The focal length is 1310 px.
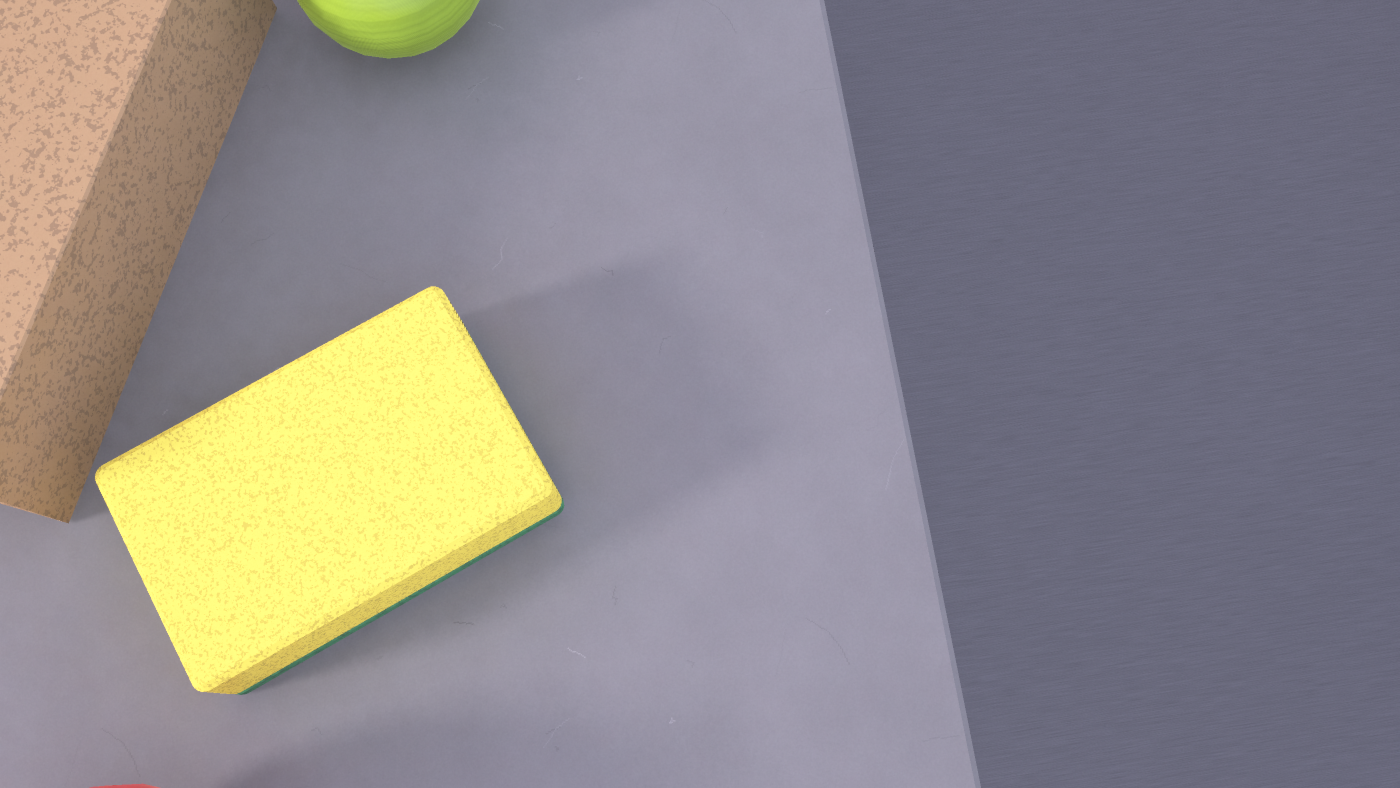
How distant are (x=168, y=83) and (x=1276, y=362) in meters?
0.957

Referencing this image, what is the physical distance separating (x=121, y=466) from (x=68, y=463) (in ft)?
0.104

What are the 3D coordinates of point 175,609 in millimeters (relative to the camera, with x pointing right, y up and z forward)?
(-146, -60, 367)

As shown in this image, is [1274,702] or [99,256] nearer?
[99,256]

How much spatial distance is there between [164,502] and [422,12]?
166 mm

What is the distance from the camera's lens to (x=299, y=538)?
14.61 inches

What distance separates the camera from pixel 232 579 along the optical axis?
0.368m

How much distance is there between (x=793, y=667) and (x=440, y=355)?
14.0cm

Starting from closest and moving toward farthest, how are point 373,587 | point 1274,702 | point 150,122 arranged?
point 373,587 → point 150,122 → point 1274,702

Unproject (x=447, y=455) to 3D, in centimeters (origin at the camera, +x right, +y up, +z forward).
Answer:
(-7.2, -1.8, 37.6)

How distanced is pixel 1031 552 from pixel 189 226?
790mm

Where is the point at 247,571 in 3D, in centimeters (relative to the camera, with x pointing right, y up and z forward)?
(-12.7, -5.0, 36.9)

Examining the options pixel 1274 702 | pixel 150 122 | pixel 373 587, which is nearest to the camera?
pixel 373 587

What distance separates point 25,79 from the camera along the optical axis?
37.8cm

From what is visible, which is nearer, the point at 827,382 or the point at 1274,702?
the point at 827,382

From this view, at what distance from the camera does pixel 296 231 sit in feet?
1.411

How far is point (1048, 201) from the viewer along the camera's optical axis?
3.738ft

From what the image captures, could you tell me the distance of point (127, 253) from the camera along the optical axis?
398 mm

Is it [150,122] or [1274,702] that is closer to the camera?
[150,122]

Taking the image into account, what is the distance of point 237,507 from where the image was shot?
374mm

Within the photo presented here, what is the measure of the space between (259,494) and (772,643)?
0.512 ft

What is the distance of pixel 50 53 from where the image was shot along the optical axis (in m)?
0.380

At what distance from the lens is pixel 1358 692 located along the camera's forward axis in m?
1.033
